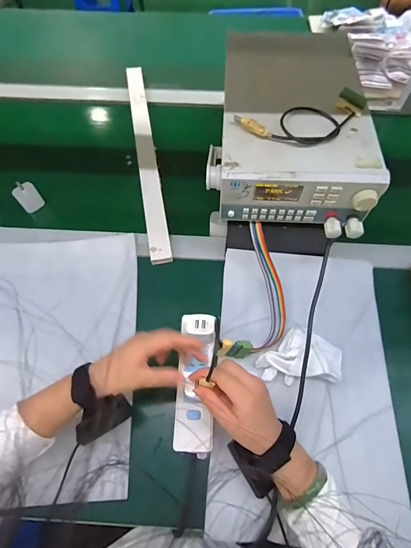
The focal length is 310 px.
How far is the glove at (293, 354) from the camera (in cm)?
47.6
